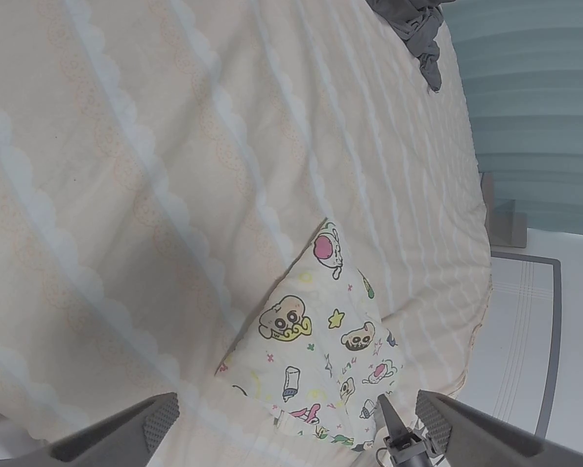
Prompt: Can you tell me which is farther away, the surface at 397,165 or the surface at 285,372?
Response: The surface at 397,165

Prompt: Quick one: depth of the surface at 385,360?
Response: About 31.6 centimetres

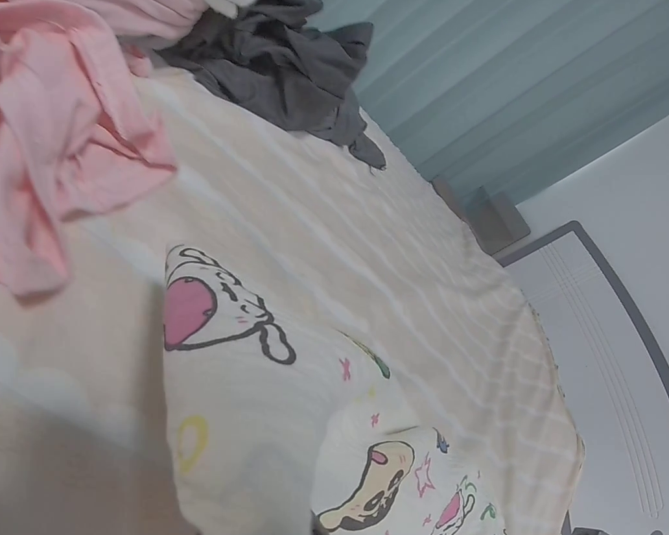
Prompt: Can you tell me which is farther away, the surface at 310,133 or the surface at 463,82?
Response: The surface at 463,82

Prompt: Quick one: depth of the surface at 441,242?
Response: About 81.1 centimetres

